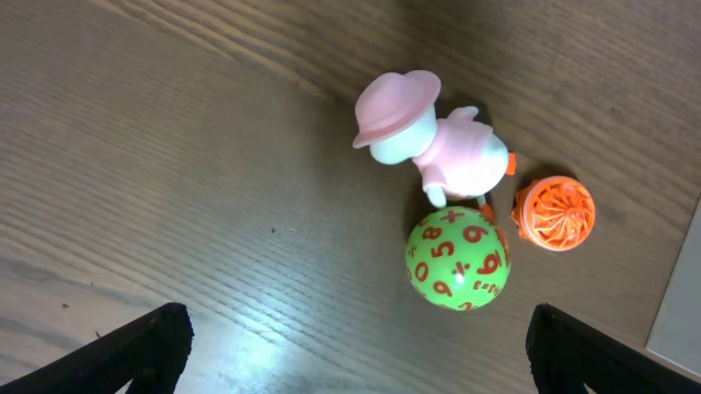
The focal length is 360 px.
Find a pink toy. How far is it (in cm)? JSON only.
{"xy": [463, 160], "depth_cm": 22.2}
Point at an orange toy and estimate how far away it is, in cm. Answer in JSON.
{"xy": [553, 213], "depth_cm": 24.4}
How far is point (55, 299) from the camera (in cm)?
25.1
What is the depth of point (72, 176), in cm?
25.0
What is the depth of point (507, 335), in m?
0.27
